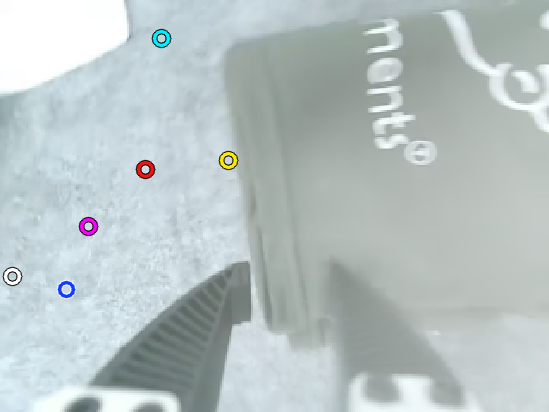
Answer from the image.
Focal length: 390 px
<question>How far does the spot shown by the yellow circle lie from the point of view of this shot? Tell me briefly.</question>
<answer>About 18.1 cm.</answer>
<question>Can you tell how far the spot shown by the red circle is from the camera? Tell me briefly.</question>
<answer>Close to 18.1 cm.</answer>
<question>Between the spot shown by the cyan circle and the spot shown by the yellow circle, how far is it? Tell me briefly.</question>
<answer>Roughly 5.8 cm.</answer>
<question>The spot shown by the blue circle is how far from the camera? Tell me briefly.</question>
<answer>Somewhere near 18.7 cm.</answer>
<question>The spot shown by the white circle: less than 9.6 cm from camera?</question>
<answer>No.</answer>
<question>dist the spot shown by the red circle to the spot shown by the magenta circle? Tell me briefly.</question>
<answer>That's roughly 3.7 cm.</answer>
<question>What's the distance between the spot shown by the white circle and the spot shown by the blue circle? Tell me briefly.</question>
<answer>Just about 2.6 cm.</answer>
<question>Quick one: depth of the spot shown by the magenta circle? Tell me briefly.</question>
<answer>Maybe 18.3 cm.</answer>
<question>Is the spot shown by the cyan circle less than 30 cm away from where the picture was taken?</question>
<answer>Yes.</answer>
